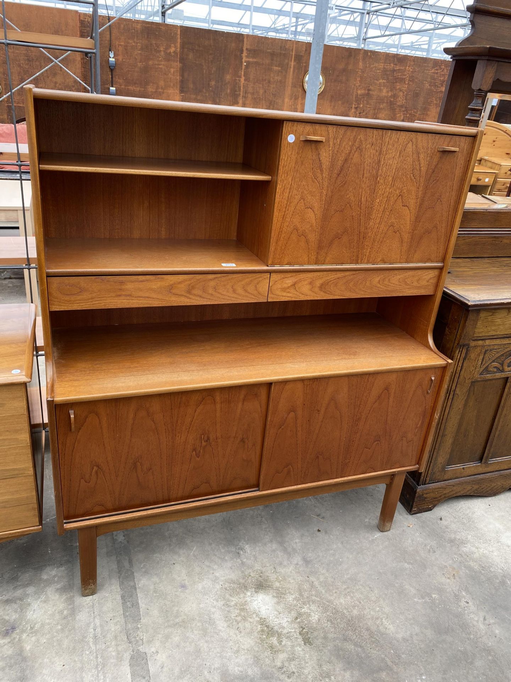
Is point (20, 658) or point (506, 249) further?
point (506, 249)

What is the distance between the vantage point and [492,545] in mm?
2209

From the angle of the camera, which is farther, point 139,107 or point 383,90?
point 383,90

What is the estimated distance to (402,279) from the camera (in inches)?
74.8

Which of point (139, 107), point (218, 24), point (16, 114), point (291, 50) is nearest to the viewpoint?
point (139, 107)

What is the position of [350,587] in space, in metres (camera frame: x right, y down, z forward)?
(0.36, 0.93, 1.94)

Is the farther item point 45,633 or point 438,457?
point 438,457

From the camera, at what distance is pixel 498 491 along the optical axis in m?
2.49

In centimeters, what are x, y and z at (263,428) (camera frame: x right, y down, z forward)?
(3, 31, 180)

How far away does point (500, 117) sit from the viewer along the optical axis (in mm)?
6367

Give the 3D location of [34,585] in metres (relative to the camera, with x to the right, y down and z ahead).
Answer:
(-0.78, 0.87, 1.81)

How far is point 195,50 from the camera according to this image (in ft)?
22.7

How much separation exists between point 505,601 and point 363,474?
70 centimetres

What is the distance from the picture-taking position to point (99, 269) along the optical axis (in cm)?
149

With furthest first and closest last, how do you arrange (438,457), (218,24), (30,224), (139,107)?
(218,24) > (30,224) > (438,457) > (139,107)

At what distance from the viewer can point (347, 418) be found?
1903mm

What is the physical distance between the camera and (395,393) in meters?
1.93

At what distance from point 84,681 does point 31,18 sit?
23.1 feet

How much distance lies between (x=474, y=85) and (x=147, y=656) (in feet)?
8.30

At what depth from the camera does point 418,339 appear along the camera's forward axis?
82.6 inches

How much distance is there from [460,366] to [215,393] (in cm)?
105

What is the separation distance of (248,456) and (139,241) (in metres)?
0.87

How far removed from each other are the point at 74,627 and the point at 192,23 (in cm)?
1118
